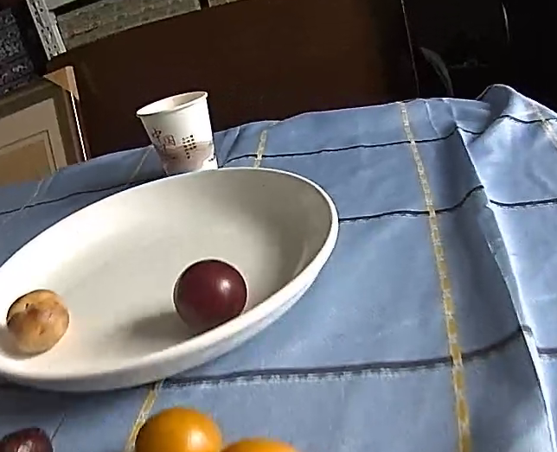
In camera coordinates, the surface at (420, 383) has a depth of 24.0cm.
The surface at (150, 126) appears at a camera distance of 52.6cm.
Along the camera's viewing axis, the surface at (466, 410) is 21.6cm out.
